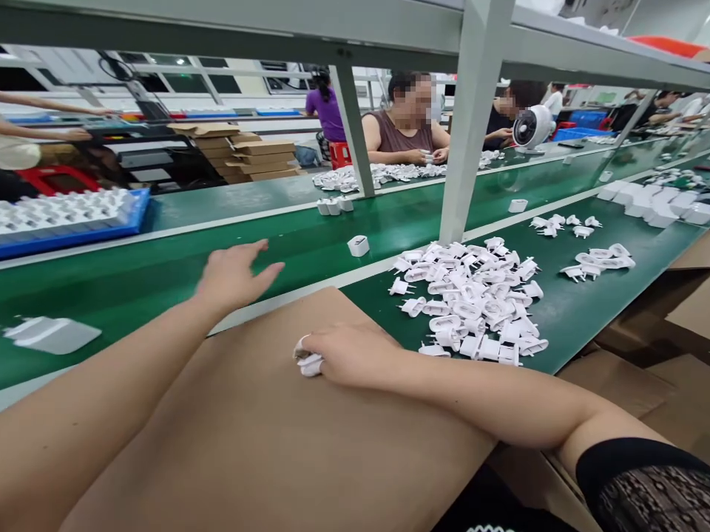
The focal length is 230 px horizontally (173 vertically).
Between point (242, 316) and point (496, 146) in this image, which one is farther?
point (496, 146)

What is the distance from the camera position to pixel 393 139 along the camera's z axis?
43.38 inches

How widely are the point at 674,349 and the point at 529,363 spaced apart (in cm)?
75.6

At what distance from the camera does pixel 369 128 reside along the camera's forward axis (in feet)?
3.471

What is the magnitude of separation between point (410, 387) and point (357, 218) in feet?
2.171

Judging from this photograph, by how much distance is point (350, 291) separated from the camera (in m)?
0.448

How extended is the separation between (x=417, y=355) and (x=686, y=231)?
2.951 ft

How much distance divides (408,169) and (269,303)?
0.883 m

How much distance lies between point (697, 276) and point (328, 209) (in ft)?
3.389

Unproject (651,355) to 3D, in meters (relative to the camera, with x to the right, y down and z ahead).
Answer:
(0.945, 0.395, 0.488)

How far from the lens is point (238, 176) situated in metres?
2.751

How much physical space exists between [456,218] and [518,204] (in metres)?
0.333

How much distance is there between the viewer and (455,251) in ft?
1.503

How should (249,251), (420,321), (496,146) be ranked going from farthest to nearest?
(496,146) → (249,251) → (420,321)

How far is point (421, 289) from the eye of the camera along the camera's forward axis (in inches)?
16.04

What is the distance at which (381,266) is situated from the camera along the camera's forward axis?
48.1 cm

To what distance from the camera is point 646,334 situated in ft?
1.589

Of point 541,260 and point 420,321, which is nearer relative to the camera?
point 420,321

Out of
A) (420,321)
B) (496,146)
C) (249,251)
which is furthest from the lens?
(496,146)

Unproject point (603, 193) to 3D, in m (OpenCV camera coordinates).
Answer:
(0.860, -0.353, 0.601)

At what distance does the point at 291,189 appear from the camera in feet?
3.151

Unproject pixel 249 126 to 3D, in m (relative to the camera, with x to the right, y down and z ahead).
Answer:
(-0.987, -1.874, 2.835)
